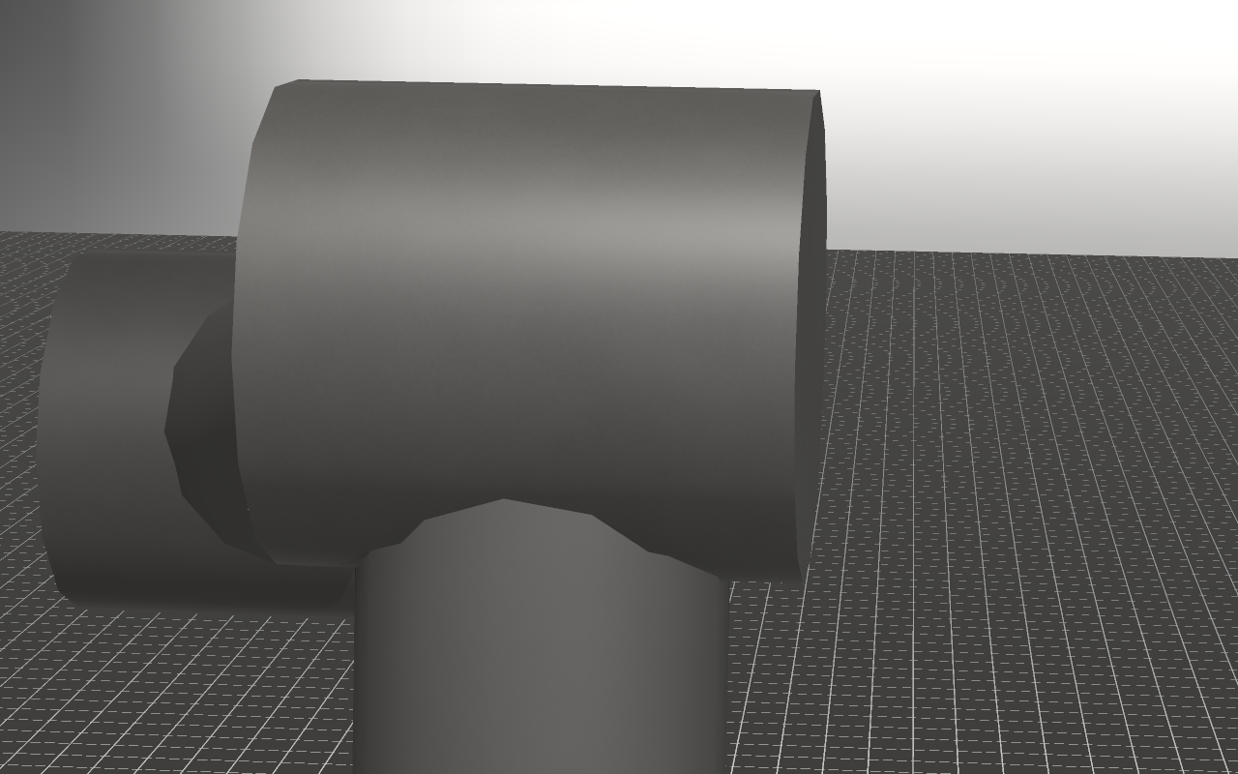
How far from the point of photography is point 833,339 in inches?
154.28

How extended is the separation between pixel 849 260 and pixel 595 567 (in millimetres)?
4045

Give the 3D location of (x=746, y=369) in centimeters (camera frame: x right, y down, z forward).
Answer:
(2.5, -0.4, 67.0)

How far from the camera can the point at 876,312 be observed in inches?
163.70

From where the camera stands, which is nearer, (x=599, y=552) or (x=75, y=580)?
(x=599, y=552)

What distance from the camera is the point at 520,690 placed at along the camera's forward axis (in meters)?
0.69

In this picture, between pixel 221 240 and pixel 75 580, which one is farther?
pixel 221 240

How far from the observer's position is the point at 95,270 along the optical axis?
960mm

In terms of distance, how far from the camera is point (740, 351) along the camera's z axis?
0.67 metres

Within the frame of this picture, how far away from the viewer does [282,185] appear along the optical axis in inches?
27.11

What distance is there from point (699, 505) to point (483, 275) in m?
0.06

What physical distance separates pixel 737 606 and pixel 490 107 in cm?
179.6

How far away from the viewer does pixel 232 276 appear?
955 millimetres

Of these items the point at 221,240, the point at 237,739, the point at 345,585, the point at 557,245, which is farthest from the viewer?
the point at 221,240

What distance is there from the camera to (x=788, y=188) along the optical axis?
0.68 metres

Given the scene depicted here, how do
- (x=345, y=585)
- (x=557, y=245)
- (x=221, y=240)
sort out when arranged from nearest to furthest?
(x=557, y=245) < (x=345, y=585) < (x=221, y=240)

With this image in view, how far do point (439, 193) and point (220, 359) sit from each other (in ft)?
0.65

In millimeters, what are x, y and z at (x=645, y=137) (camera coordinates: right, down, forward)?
(5, -51, 690)

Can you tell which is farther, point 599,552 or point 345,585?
point 345,585

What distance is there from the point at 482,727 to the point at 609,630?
3.3 centimetres

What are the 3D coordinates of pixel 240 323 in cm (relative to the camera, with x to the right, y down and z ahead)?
(-7.6, -1.3, 68.2)

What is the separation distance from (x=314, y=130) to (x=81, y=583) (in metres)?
0.29

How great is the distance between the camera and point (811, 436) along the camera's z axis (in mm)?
732
